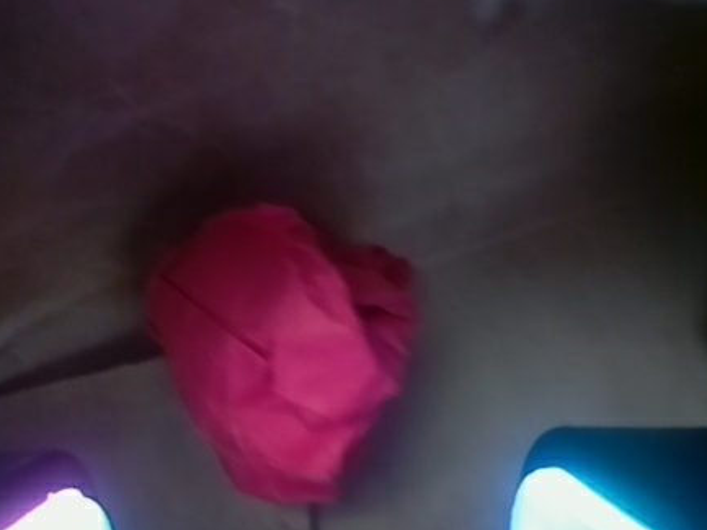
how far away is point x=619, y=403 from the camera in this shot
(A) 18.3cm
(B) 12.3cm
(B) 12.3cm
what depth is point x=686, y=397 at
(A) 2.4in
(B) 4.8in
(B) 4.8in
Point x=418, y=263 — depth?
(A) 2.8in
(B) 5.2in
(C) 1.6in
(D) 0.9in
(B) 5.2in
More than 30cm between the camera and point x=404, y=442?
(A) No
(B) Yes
(A) No
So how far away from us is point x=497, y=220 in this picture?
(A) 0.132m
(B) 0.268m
(A) 0.132m
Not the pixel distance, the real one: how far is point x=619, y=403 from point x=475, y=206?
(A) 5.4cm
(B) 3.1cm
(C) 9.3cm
(A) 5.4cm
